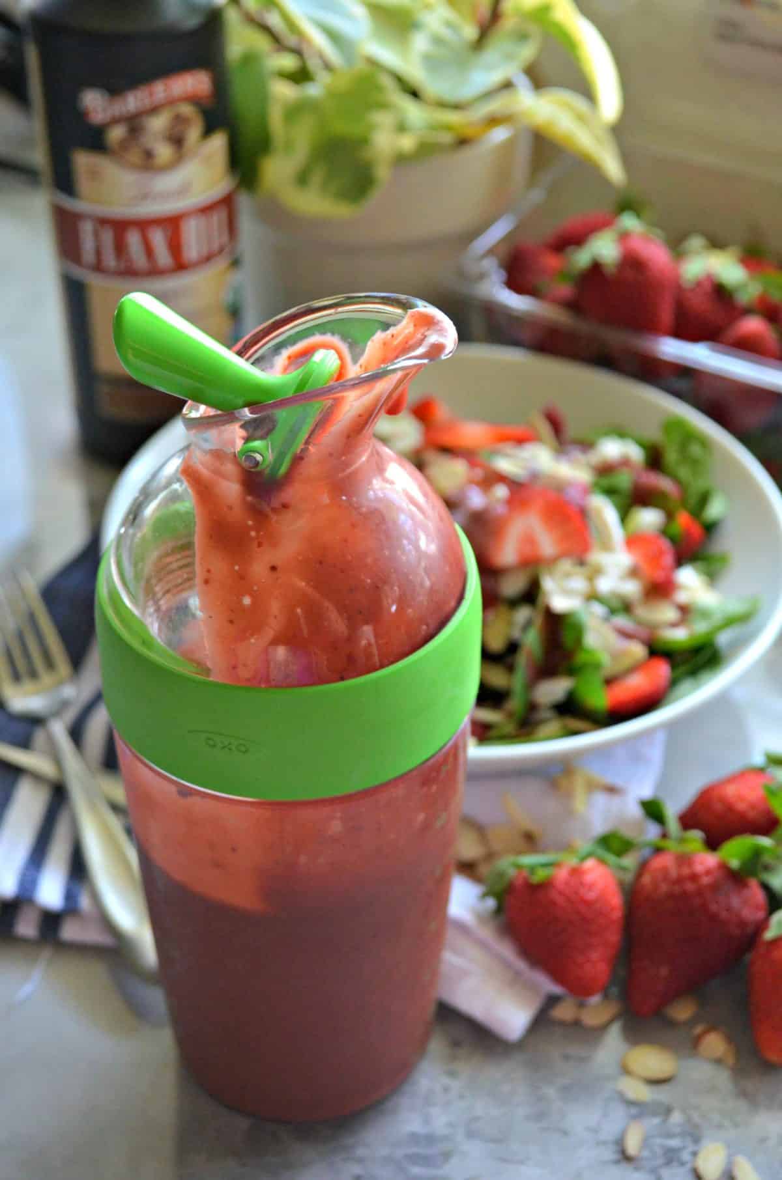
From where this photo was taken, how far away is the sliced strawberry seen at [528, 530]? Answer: roughly 64 centimeters
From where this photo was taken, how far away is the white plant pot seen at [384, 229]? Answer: roughly 78 centimeters
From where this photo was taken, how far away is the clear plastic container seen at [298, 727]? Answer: roughly 46 centimeters
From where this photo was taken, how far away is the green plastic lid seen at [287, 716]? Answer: roughly 46 centimeters
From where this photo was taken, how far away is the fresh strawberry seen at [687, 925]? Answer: roughly 56 centimeters
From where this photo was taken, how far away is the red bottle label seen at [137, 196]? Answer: roughly 70 centimeters
